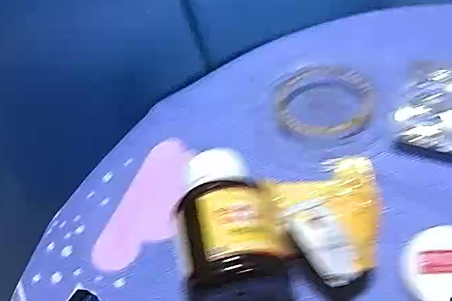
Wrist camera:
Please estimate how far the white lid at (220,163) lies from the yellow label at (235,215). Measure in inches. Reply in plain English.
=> Between the white lid at (220,163) and the yellow label at (235,215), the distance is 1.3 in.
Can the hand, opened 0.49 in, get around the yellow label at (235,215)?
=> no
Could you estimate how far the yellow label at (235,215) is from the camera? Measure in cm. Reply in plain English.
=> From the viewpoint of this photo, the yellow label at (235,215) is 15.8 cm away.
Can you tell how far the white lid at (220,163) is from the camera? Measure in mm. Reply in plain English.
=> The distance between the lens and the white lid at (220,163) is 183 mm.
